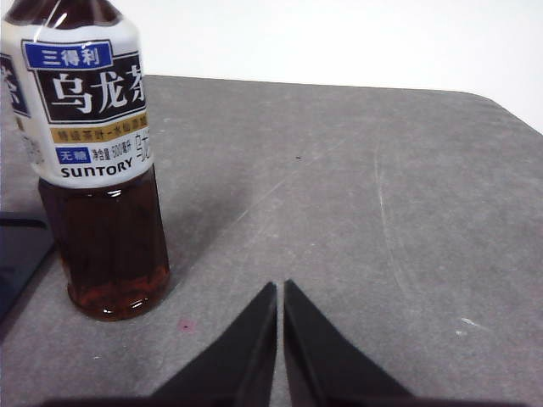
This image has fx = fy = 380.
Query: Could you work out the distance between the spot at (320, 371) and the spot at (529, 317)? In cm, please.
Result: about 25.9 centimetres
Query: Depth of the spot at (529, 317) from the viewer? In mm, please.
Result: about 266 millimetres
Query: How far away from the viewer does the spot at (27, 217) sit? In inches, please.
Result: about 12.2 inches
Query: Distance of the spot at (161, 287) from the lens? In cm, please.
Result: about 25.0 centimetres
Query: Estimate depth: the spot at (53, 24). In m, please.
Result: about 0.152 metres
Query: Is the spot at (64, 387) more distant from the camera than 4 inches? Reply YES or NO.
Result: YES
